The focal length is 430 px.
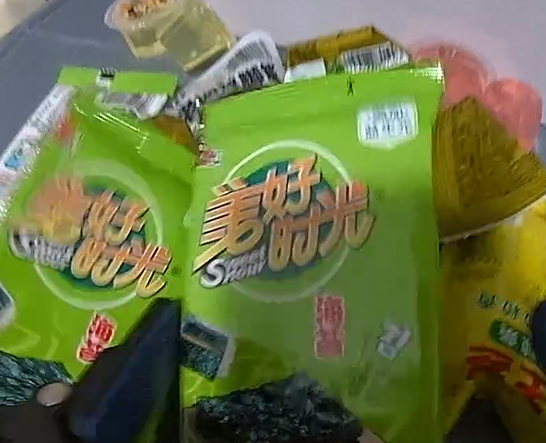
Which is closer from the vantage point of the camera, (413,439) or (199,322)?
(413,439)

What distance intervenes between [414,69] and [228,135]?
57 mm

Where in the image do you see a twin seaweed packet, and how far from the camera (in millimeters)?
[84, 243], 128 millimeters

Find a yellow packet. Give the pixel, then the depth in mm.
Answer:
(501, 312), 114 mm

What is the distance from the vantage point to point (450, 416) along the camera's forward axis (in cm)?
10.8

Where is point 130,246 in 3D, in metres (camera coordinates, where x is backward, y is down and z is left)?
(-0.128, 0.008, 0.045)

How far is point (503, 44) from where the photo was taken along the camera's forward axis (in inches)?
6.74

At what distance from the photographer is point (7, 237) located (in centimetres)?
12.2

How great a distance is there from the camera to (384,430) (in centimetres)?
8.7

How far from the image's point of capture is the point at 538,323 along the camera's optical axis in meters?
0.09

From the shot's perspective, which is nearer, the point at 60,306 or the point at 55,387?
the point at 55,387

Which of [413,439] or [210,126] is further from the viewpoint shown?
[210,126]

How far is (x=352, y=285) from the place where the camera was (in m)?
0.10

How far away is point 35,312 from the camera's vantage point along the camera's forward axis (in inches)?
4.60

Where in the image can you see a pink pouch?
(488, 96)

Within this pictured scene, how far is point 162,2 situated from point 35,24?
14.0 cm

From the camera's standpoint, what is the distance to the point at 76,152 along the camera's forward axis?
140mm

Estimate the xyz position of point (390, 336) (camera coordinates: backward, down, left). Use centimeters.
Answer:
(-9.2, 2.6, -2.6)

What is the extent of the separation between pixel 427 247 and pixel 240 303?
0.05 m

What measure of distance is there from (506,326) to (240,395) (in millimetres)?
79
